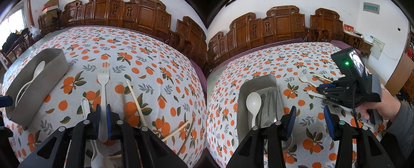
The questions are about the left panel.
What's the depth to the white plastic fork seen at (x=103, y=84)?
Roughly 6.3 inches.

how far away is the white spoon seen at (x=86, y=106) from the camera in this shot
Close to 5.3 inches.

How far apart, point to point, are the white plastic fork seen at (x=103, y=84) and point (x=150, y=129)?
About 4.9 inches.

When you look at this photo, can you tell me which of the two, point (x=75, y=48) or the orange-patterned tablecloth seen at (x=142, y=54), is positioned farther away from the camera that took it?
That's point (x=75, y=48).

Identify the one closer to the camera: point (x=59, y=41) or the pale chopstick seen at (x=136, y=101).
the pale chopstick seen at (x=136, y=101)

What is the distance between the camera and point (x=146, y=128)?
The depth is 2.6 inches.

Depth reading at point (x=112, y=29)?
Depth: 17.1 inches.

